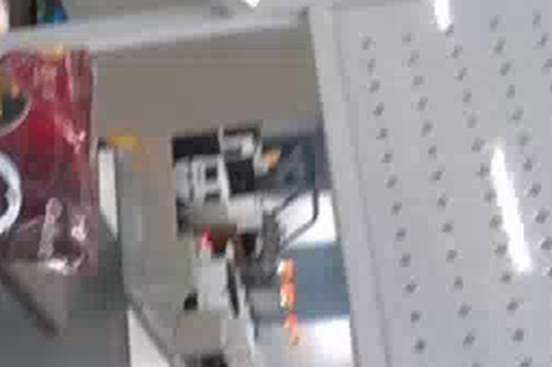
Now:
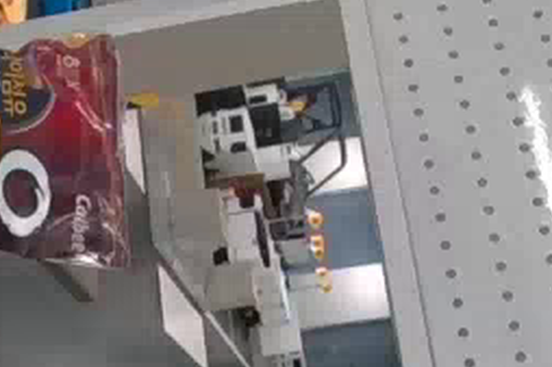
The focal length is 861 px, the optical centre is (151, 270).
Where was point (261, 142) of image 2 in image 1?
[235, 192]
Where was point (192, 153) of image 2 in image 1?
[166, 198]
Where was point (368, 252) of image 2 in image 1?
[336, 305]
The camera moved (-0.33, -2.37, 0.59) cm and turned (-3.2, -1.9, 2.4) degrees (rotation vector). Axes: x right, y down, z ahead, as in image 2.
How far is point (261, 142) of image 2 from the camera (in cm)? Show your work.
Same point in image 1: (235, 192)
Lens distortion: small
Corrected for the turn = (235, 192) rotated by (3.2, 1.9, -2.4) degrees = (260, 139)
Disparity in y = 139 − 142 = -3 px, too small to triangulate
Estimated depth ≈ 776.6 cm
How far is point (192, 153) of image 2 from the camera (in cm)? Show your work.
Same point in image 1: (166, 198)
Lens distortion: small
Corrected for the turn = (166, 198) rotated by (3.2, 1.9, -2.4) degrees = (191, 148)
Disparity in y = 148 − 153 = -5 px, too small to triangulate
Estimated depth ≈ 733.1 cm
